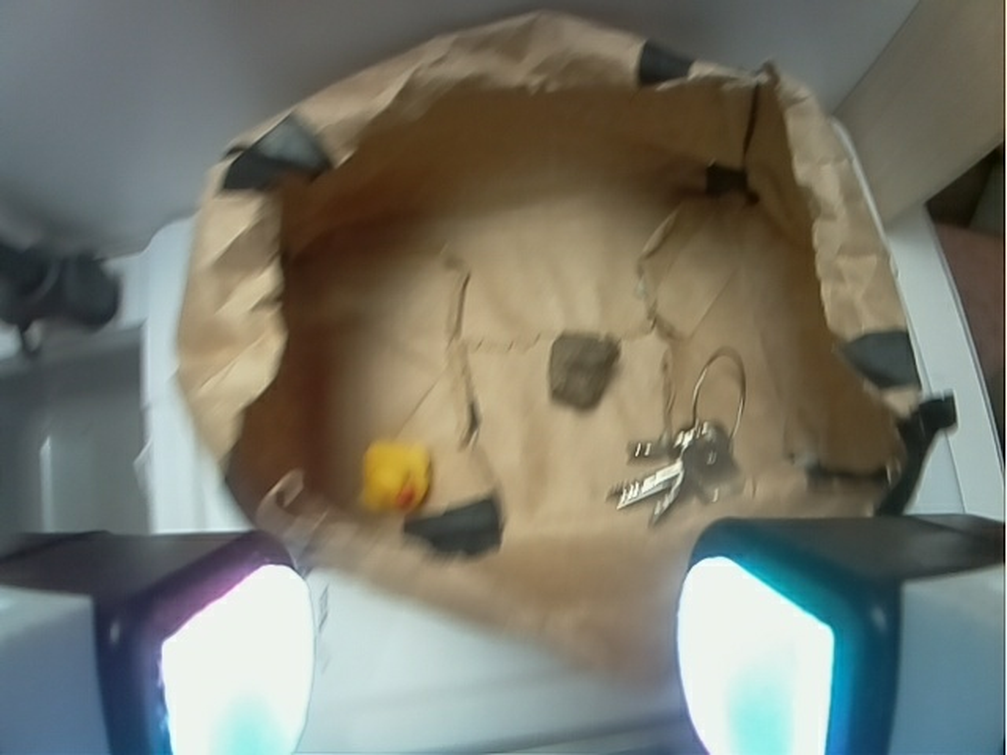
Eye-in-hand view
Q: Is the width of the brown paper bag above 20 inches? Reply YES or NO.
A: NO
